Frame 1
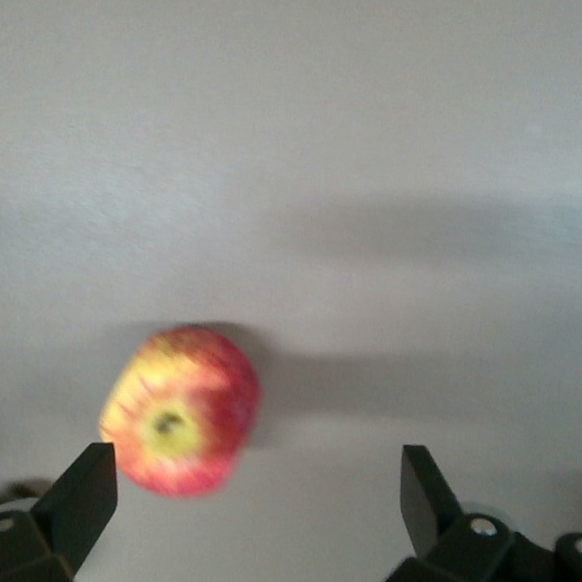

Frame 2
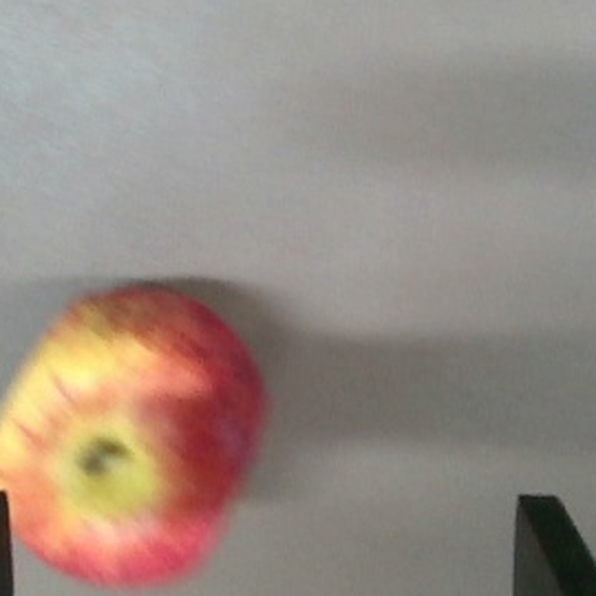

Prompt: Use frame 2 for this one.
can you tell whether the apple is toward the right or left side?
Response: Left.

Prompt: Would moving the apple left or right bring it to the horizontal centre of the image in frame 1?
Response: Right.

